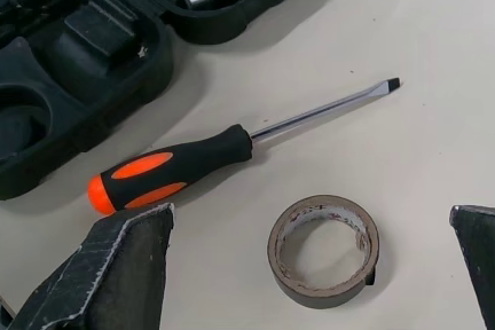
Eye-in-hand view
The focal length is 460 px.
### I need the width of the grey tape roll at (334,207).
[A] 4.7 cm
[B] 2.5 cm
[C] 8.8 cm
A

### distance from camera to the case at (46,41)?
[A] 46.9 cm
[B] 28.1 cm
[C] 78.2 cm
B

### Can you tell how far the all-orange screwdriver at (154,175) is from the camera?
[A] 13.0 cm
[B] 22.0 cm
B

